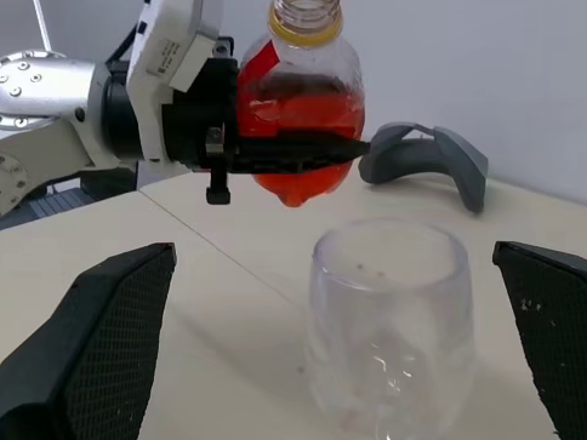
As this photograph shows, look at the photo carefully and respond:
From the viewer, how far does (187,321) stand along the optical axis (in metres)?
0.424

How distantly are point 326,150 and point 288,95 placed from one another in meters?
0.035

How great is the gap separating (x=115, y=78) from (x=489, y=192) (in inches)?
20.60

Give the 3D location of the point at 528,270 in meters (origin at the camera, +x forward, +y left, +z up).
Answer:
(0.091, -0.044, -0.010)

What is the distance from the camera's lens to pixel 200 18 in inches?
7.64

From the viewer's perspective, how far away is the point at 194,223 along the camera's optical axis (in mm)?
605

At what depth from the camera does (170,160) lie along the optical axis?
260 millimetres

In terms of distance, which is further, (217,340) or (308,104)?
(217,340)

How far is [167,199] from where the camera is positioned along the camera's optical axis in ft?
2.221

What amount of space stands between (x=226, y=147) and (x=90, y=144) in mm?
75

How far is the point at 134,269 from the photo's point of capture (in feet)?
0.266

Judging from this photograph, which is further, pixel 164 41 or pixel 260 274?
pixel 260 274

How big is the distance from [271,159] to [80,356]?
0.191 metres

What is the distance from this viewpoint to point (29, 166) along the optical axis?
249 mm

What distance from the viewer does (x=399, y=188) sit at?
2.205 feet

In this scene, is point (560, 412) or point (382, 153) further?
point (382, 153)

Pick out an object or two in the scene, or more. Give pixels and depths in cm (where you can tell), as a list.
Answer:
- glass [389, 333]
- red-orange drink [301, 127]: 23.9 cm

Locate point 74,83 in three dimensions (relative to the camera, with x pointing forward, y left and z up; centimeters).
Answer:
(24.5, 11.4, 7.1)
